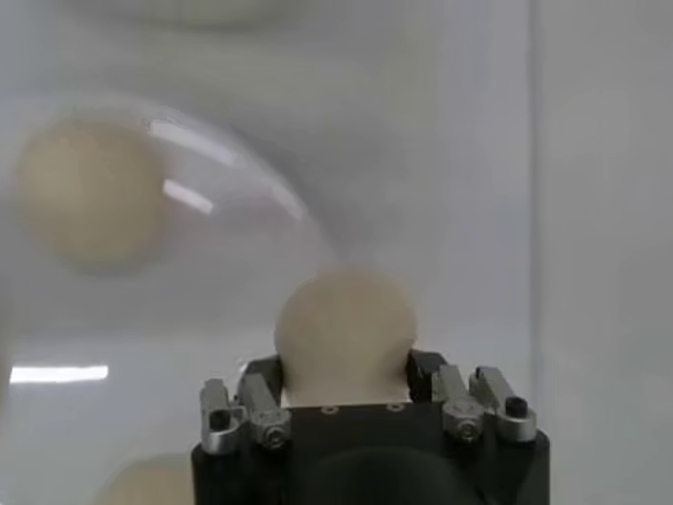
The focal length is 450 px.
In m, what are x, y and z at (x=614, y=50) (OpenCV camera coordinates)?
(0.273, -0.198, 0.450)

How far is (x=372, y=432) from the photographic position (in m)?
0.15

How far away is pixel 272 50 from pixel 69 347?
0.796ft

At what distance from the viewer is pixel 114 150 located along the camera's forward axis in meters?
0.27

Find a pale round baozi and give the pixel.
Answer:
(344,330)

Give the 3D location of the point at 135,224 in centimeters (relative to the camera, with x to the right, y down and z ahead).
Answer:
(-12.6, -1.8, 27.9)

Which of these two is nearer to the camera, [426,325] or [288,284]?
[288,284]

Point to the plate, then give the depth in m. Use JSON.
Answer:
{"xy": [224, 246], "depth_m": 0.300}

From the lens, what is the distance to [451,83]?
15.08 inches

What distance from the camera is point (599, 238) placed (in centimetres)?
43.0

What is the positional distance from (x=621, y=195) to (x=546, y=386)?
0.20 meters

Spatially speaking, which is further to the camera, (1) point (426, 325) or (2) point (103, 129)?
(1) point (426, 325)

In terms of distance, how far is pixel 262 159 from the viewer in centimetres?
32.0

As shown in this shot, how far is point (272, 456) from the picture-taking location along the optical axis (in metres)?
0.14

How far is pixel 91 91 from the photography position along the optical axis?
282mm

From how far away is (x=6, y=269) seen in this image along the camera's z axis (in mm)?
254

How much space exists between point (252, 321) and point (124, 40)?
0.20 meters

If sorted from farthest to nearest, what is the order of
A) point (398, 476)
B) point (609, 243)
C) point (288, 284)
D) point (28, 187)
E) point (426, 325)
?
1. point (609, 243)
2. point (426, 325)
3. point (288, 284)
4. point (28, 187)
5. point (398, 476)

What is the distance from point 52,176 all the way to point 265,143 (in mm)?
136
